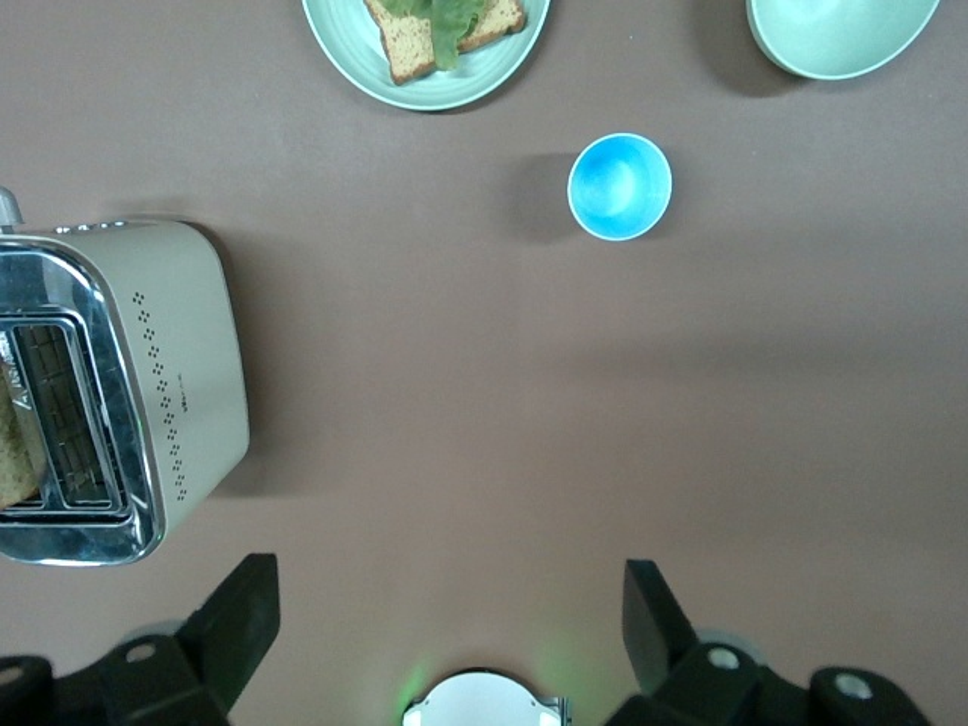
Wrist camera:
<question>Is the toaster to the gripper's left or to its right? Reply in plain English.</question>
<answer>Confirmed: left.</answer>
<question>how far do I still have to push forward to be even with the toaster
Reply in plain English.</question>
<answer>Approx. 0.247 metres.</answer>
